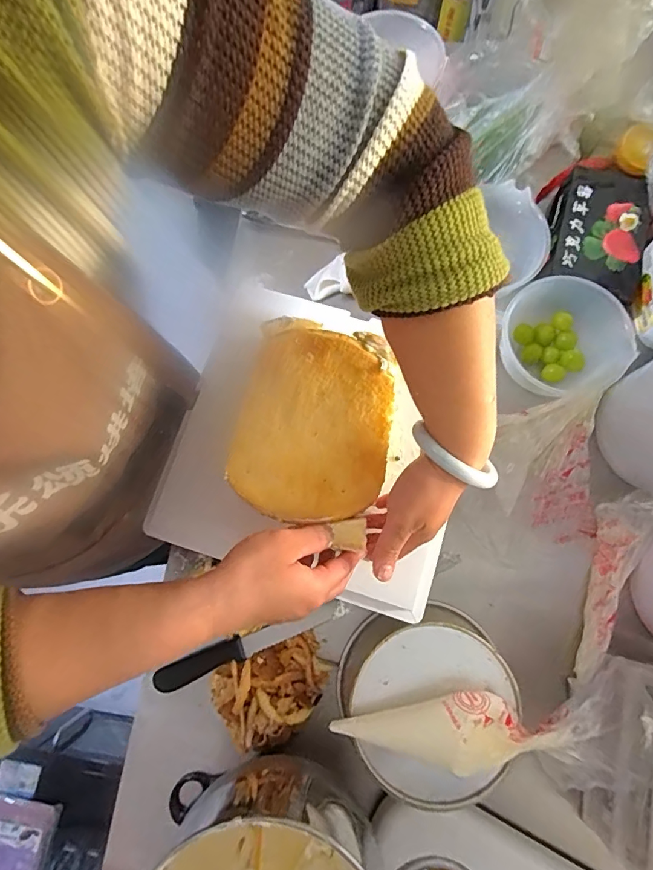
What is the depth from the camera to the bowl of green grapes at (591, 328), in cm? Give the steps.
Edge pixels: (498, 342), (637, 342)
Actual size parallel to the image plane ≈ 18.6 cm
Size in the image = 637 − 498 = 139 px
Focal length ≈ 450 px
Distance from the camera = focal length × actual size ÷ size in the image = 450 × 18.6 ÷ 139 = 60.2 cm
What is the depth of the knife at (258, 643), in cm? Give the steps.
Edge pixels: (152, 685), (340, 602)
Actual size parallel to the image plane ≈ 26.4 cm
Size in the image = √((340 − 152)² + (685 − 602)²) = 206 px
Distance from the camera = focal length × actual size ÷ size in the image = 450 × 26.4 ÷ 206 = 57.7 cm
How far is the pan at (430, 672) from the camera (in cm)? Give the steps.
Edge pixels: (429, 602), (429, 811)
Actual size parallel to the image plane ≈ 24.0 cm
Size in the image = 811 − 602 = 209 px
Distance from the camera = focal length × actual size ÷ size in the image = 450 × 24.0 ÷ 209 = 51.7 cm
